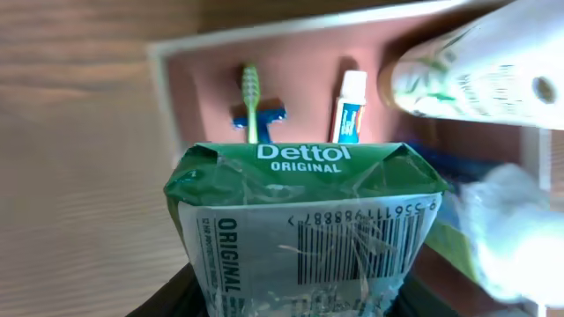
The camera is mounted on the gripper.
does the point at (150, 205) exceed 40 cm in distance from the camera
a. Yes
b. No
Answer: b.
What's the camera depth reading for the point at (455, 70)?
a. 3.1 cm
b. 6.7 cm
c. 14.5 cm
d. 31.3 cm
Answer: c.
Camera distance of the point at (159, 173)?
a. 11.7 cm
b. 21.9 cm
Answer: b.
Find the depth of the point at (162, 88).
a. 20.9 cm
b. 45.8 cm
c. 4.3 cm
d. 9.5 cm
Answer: a.
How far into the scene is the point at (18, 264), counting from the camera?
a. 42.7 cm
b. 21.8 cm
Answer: b.
